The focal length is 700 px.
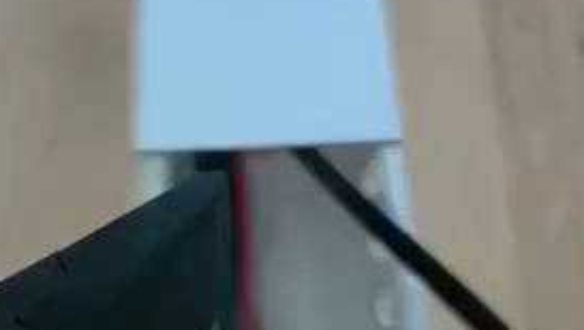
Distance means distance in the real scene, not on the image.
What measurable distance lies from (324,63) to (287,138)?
0.018 m

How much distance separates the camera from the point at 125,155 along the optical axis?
17.8cm

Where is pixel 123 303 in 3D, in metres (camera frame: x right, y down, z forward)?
(-0.016, 0.013, 0.069)

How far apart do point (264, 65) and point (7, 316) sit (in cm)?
7.9

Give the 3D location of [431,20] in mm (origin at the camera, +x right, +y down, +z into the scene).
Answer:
(41, -43, 199)

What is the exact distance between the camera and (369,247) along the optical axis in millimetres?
175

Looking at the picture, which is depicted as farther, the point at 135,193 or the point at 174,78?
the point at 135,193

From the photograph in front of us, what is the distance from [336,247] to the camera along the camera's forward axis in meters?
0.174

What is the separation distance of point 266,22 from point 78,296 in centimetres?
8.2

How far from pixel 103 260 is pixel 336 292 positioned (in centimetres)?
10.2

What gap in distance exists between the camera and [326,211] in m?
0.177

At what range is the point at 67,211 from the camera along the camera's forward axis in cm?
17.2

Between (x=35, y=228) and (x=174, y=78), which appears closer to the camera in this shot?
(x=174, y=78)

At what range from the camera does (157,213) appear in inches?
3.50

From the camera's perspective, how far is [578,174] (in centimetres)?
18.7

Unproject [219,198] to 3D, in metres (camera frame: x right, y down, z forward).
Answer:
(-0.010, 0.004, 0.100)

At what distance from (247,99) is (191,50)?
0.015 meters

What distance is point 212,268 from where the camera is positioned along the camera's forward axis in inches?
3.88

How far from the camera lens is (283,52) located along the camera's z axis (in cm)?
13.5

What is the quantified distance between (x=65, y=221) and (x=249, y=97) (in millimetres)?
66
